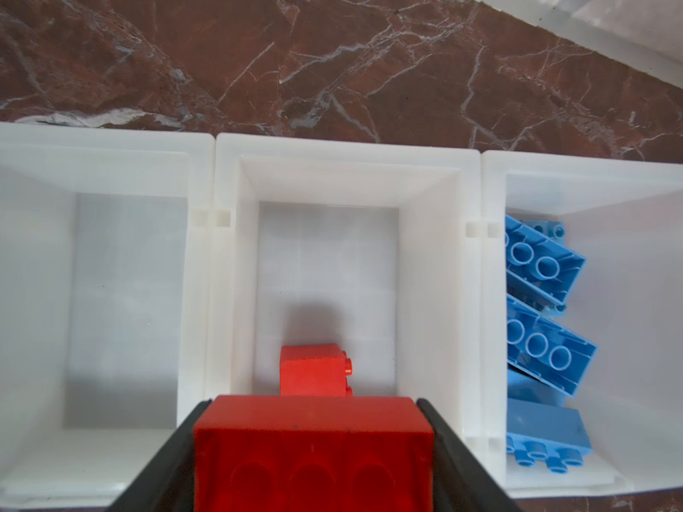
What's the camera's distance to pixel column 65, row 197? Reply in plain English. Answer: That's 16 cm.
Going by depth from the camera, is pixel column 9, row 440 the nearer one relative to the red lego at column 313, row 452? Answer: No
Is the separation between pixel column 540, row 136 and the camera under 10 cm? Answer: No
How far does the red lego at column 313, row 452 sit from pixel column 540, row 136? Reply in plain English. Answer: Around 27 cm, point to point.
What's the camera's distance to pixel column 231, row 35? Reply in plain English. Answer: It's 20 cm away.
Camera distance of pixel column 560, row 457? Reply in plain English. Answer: That's 17 cm.
